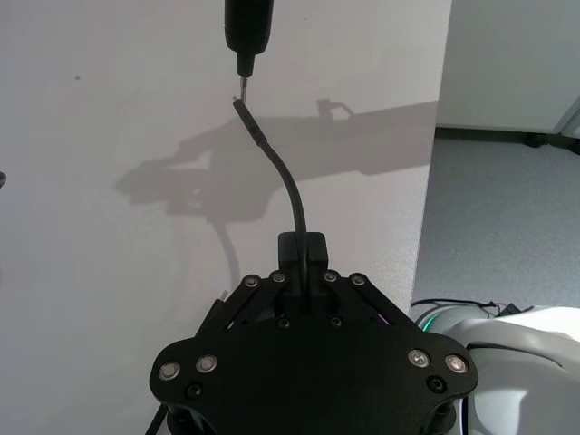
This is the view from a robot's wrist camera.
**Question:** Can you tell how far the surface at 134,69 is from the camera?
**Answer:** 33.9cm

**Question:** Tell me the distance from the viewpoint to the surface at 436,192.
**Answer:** 125.2cm

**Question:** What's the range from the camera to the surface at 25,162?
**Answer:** 28.4cm

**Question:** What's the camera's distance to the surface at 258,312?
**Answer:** 13.6cm

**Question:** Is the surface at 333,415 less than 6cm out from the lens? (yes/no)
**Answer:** no

